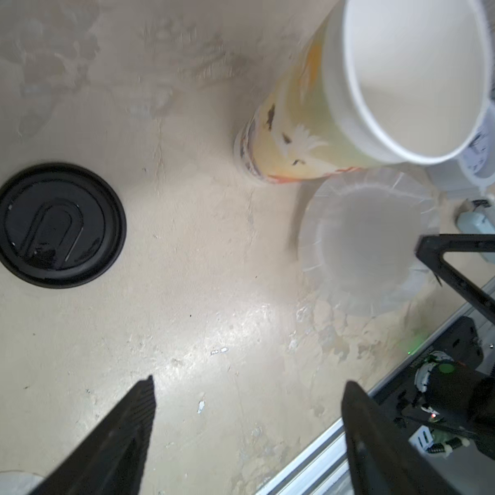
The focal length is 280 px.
Give the distance from the end effector fingertips to the black round plastic lid.
Answer:
18.0 cm.
